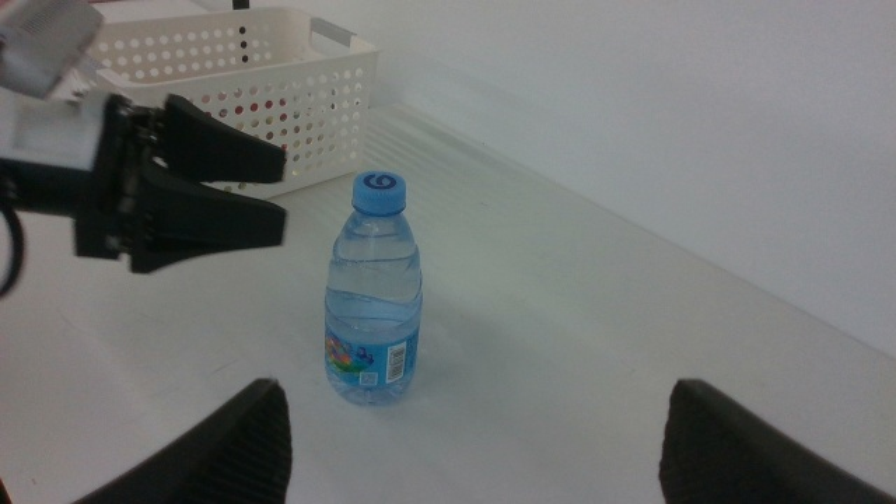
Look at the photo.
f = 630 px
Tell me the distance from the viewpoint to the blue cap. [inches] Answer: 14.2 in
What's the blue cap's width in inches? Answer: 1.2 in
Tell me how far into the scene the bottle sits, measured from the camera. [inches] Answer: 15.1 in
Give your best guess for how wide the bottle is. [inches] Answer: 2.3 in
